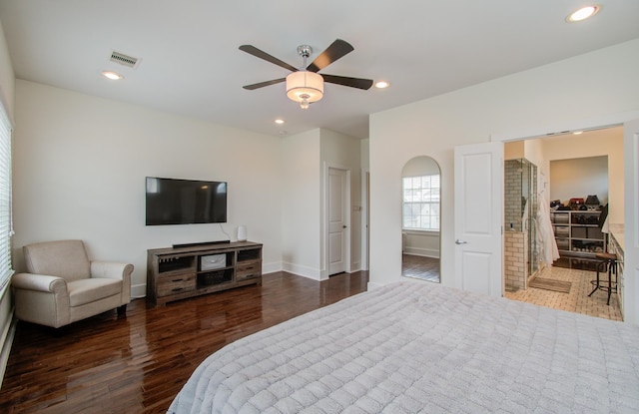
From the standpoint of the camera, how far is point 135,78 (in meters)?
3.22

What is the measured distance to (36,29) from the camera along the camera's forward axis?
7.68 ft

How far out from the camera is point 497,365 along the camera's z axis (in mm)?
1240

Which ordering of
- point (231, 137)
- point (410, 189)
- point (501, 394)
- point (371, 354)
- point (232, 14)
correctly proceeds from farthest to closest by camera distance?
point (231, 137)
point (410, 189)
point (232, 14)
point (371, 354)
point (501, 394)

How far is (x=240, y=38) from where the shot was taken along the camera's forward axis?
245 cm

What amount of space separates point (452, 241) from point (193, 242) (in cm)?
391

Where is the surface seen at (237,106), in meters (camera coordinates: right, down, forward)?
(-1.18, -1.45, 4.10)

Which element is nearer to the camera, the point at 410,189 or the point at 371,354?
the point at 371,354

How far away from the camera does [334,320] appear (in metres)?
1.69

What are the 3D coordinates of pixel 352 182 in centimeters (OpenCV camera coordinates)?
(70, -52, 595)

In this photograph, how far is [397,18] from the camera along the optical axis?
2184 millimetres

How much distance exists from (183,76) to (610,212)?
741 cm

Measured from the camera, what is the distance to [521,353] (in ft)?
4.42

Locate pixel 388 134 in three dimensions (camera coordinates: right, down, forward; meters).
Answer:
(1.03, -1.09, 4.26)

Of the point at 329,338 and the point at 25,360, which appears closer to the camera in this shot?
the point at 329,338

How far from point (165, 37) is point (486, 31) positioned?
8.84ft

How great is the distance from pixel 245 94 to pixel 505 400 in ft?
12.3

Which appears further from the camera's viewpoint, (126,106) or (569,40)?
(126,106)

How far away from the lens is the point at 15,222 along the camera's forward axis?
3293 mm

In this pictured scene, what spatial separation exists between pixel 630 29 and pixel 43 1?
14.8 feet

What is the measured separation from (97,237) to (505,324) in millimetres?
4630

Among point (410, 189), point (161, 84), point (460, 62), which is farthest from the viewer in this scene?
point (410, 189)

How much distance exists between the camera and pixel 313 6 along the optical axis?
2.05 metres
